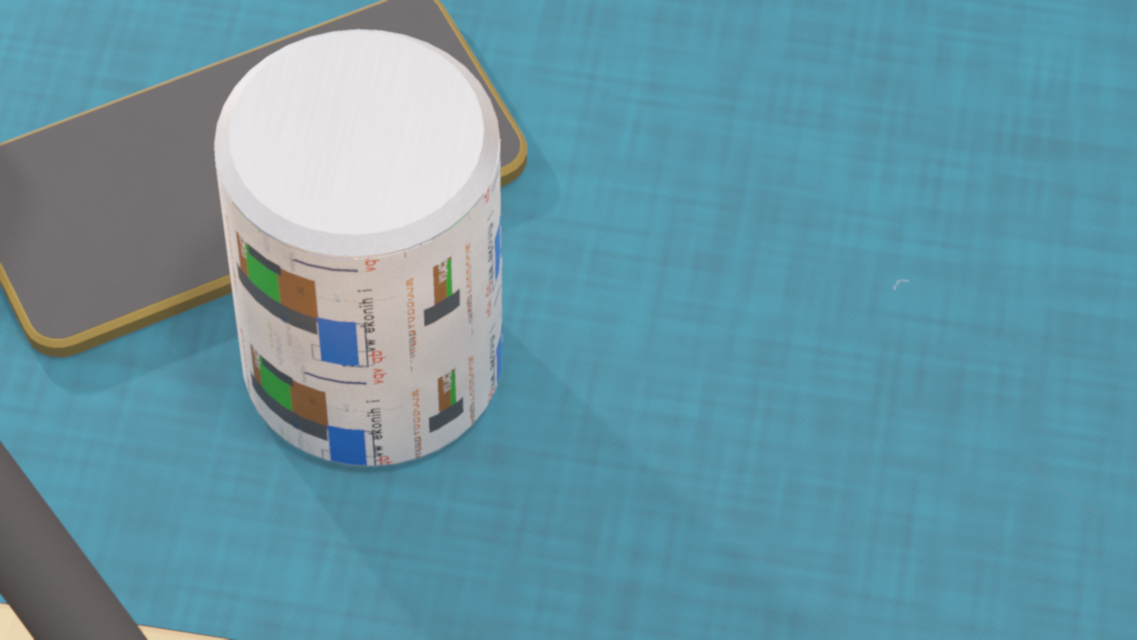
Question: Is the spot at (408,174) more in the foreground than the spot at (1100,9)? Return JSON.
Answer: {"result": true}

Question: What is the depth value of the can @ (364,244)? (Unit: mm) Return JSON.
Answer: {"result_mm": 839}

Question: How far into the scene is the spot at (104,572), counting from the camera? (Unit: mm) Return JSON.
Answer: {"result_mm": 909}

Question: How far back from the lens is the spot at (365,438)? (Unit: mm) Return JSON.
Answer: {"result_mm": 911}

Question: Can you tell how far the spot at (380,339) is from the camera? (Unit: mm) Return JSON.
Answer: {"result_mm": 872}

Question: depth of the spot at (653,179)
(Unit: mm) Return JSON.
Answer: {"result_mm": 986}

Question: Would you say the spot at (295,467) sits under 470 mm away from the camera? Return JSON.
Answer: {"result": false}

